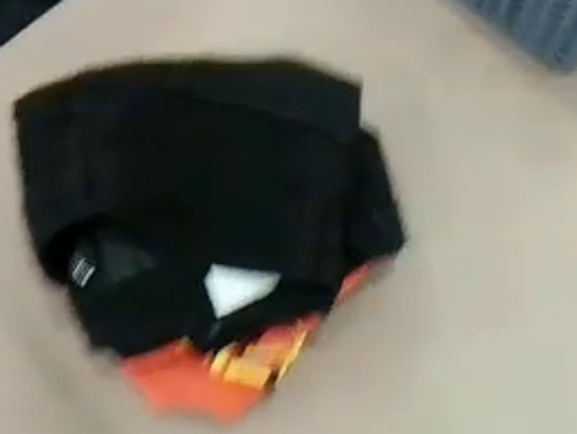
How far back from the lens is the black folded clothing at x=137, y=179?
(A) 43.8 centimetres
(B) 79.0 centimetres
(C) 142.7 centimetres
A

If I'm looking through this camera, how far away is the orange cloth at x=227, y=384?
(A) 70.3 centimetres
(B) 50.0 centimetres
B

